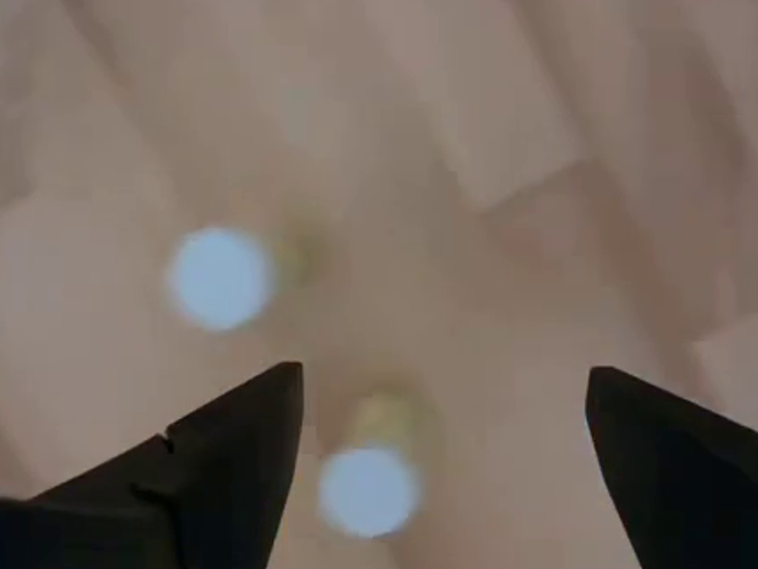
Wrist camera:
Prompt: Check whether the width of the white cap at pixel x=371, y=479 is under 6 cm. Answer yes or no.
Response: Yes.

